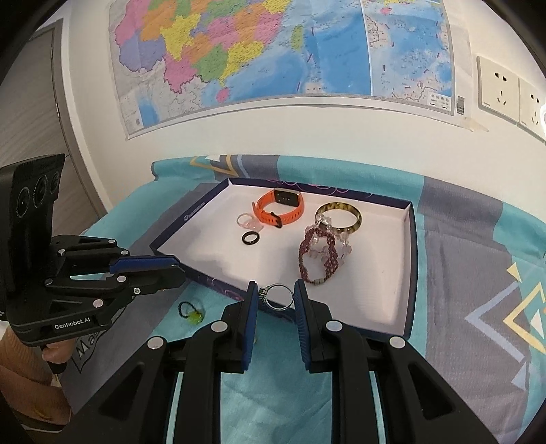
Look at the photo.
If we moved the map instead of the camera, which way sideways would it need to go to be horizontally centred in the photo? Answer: Right.
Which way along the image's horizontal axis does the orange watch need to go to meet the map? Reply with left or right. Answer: Left.
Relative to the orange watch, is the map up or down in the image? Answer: Up.
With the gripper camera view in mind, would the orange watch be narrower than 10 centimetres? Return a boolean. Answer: True
